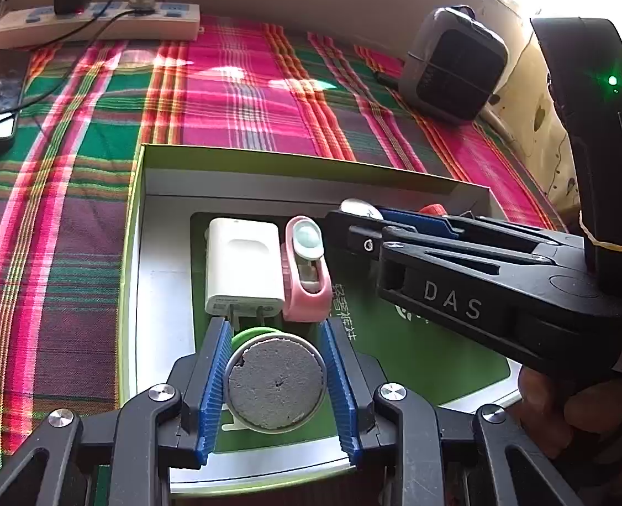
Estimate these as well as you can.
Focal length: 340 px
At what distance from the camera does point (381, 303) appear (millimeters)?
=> 181 millimeters
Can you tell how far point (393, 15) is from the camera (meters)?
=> 0.438 meters
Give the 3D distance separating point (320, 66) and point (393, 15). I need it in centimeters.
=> 22.4 centimeters
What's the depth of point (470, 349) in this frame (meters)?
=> 0.187 meters
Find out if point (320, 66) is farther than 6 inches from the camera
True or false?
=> True
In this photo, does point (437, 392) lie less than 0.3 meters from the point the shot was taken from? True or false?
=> True
